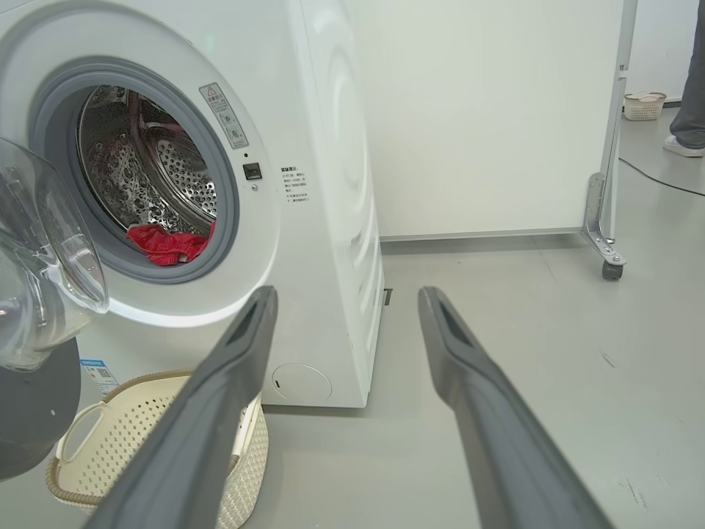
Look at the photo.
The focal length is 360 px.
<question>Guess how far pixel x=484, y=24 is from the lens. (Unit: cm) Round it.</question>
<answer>Around 84 centimeters</answer>
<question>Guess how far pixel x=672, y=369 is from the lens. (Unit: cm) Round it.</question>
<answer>Around 63 centimeters</answer>
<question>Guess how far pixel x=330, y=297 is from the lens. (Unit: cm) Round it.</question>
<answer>Around 52 centimeters</answer>
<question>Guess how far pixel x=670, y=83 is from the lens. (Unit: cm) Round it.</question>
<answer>Around 248 centimeters</answer>
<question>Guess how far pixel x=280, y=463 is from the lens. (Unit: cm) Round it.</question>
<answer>Around 58 centimeters</answer>
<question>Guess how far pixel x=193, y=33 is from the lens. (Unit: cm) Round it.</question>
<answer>Around 39 centimeters</answer>
